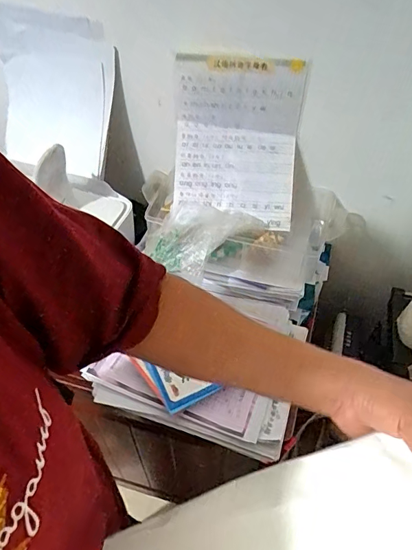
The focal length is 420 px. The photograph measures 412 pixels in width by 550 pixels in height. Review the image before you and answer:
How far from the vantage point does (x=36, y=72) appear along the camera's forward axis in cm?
80.4

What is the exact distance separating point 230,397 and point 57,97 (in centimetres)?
64.5

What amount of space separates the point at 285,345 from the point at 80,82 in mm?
669

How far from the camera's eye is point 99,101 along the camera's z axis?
795 mm

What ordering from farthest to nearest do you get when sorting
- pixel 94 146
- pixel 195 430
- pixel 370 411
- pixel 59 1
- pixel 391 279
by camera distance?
pixel 391 279, pixel 94 146, pixel 59 1, pixel 195 430, pixel 370 411

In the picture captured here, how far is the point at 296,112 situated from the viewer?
727 mm

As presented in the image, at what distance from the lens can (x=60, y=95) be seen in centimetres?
81.0

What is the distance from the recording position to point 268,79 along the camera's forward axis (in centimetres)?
69.8

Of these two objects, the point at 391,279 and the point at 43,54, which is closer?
the point at 43,54

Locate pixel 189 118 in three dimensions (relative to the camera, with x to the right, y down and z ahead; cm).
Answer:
(-2.9, -28.2, 76.3)

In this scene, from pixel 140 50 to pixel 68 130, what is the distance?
22.5cm

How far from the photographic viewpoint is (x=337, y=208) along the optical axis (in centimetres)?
82.9

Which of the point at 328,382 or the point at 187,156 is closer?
the point at 328,382

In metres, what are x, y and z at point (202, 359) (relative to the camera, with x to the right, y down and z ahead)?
(-0.003, 0.073, 0.362)

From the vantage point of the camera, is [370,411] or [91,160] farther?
[91,160]

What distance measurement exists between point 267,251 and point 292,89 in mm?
274

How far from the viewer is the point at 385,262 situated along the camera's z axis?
99.2 cm

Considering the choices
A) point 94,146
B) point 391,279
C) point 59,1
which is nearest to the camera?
point 59,1

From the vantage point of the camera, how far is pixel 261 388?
1.214 ft

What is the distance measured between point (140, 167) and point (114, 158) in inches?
2.86

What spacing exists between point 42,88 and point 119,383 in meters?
0.579

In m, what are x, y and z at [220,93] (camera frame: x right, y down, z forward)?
(0.024, -0.313, 0.728)

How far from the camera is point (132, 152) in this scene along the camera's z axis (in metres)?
0.899
